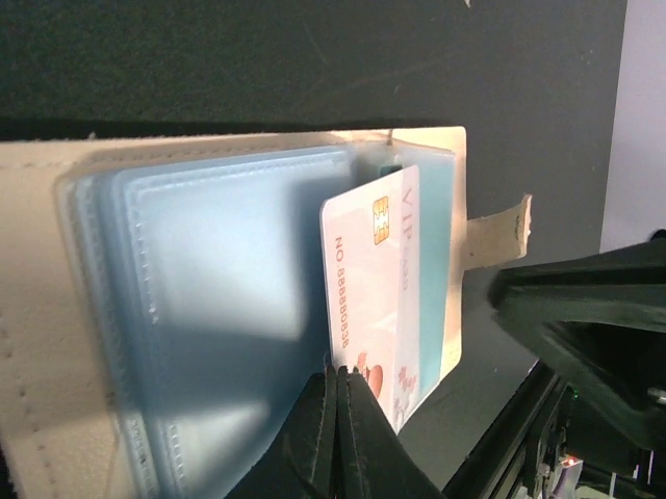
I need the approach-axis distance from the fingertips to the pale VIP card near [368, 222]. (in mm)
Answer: 24 mm from the fingertips.
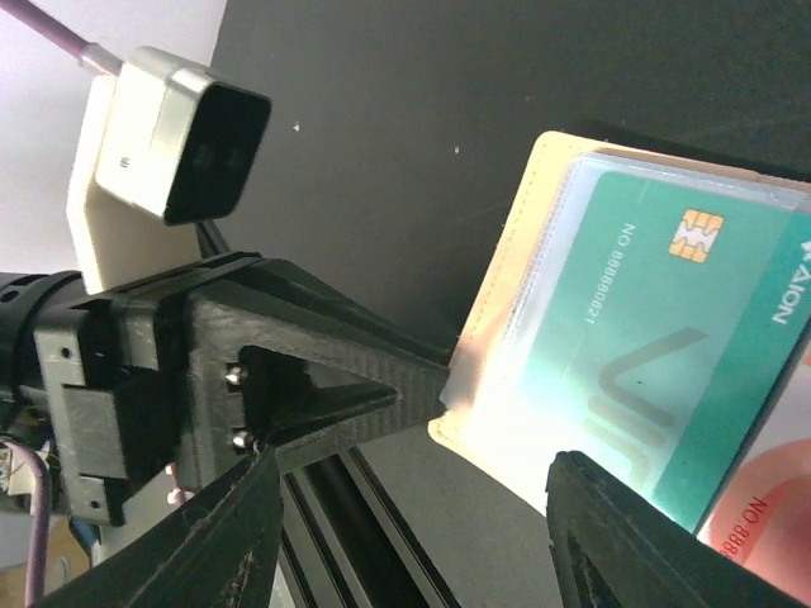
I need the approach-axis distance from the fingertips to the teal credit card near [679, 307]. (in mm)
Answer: 28 mm from the fingertips.
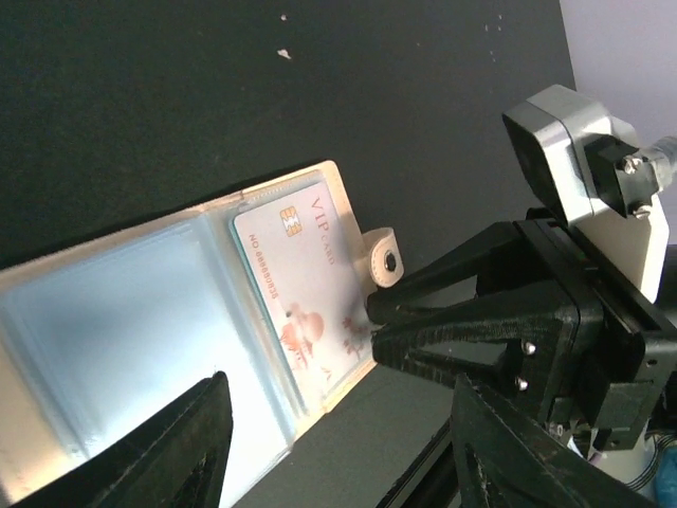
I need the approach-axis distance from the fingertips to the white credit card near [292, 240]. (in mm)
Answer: 90 mm from the fingertips.
